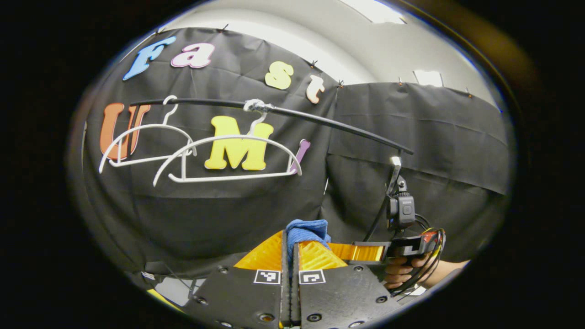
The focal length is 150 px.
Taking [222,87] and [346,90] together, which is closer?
[222,87]

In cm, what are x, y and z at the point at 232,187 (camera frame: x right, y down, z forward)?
(-30.2, 11.5, 69.5)

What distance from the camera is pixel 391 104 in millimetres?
696

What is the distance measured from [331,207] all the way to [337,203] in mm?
86

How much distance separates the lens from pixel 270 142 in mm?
321

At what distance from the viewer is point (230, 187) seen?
0.688 metres

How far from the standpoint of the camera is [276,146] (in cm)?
80.9

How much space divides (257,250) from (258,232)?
94.9cm

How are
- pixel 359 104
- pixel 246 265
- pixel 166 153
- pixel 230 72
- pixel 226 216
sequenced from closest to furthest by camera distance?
pixel 246 265 → pixel 166 153 → pixel 230 72 → pixel 226 216 → pixel 359 104

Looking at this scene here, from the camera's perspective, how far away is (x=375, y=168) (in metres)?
0.849

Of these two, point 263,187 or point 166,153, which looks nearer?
point 166,153

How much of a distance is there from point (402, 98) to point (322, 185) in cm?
95.4

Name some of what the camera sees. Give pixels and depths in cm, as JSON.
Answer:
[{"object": "black rail", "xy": [292, 113], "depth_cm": 28.0}]

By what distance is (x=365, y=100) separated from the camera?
32.60 inches

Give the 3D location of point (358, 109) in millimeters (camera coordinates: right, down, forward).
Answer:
(470, -463, 878)

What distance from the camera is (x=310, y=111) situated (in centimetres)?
86.8

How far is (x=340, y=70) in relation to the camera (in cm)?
81.9

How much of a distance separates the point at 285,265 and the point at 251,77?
82.1 centimetres
